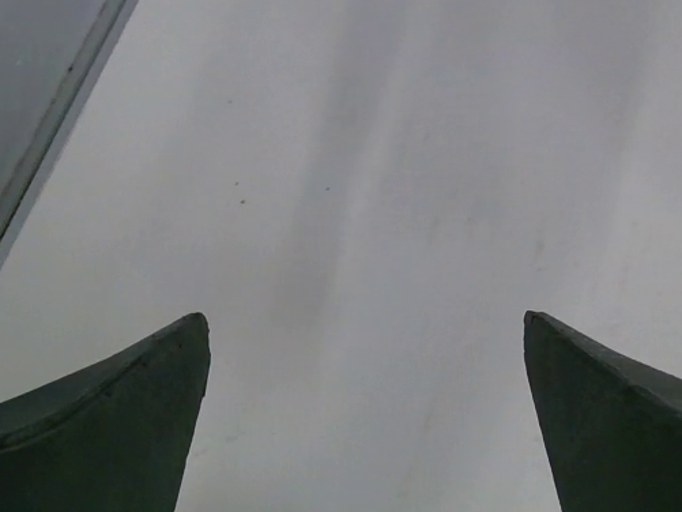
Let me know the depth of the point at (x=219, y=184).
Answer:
271 mm
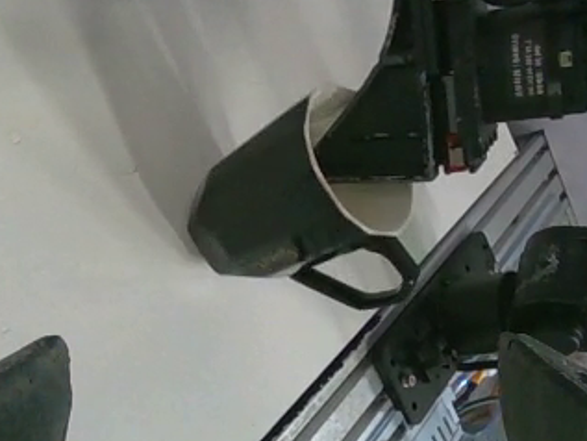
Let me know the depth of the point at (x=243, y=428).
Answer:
426 mm
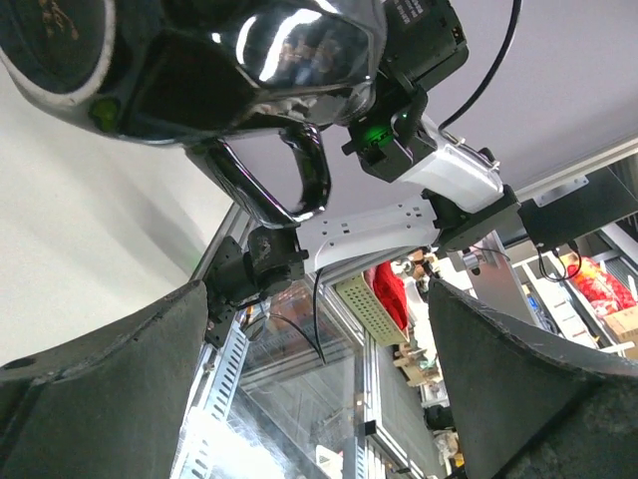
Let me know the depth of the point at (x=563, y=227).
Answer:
857 mm
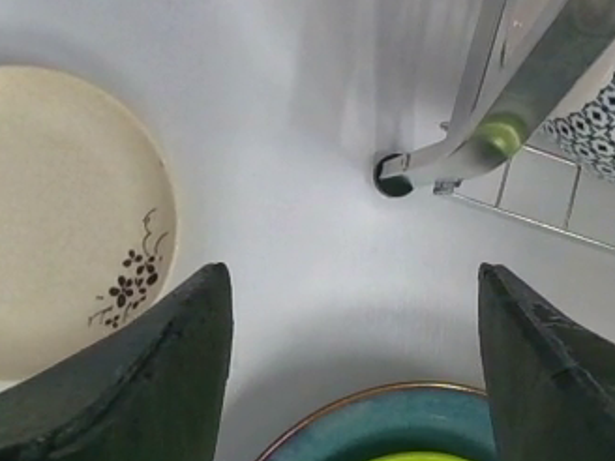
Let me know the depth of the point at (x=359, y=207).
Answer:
397 mm
